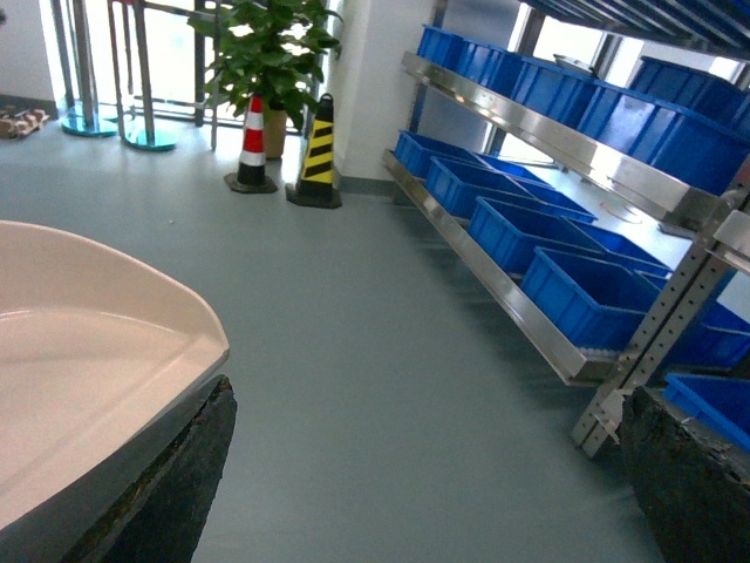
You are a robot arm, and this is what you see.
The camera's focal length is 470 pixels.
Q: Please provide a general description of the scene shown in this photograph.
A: The photograph shows an indoor space with a smooth grey floor and metal shelving on the right that holds many blue containers. A large, smooth, pale beige object occupies the left foreground, and dark gripper parts are visible at the lower edges. In the background, striped safety markers and a leafy plant stand near bright windows.
Q: Compute the lateral displacement of the tray at (83, 339) from the center of the fingertips. I need it in centimetres. Digits only. Positive means right.
A: -18.0
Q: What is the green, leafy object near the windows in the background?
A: A potted plant
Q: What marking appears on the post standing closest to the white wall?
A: It bears alternating yellow and black diagonal stripes.
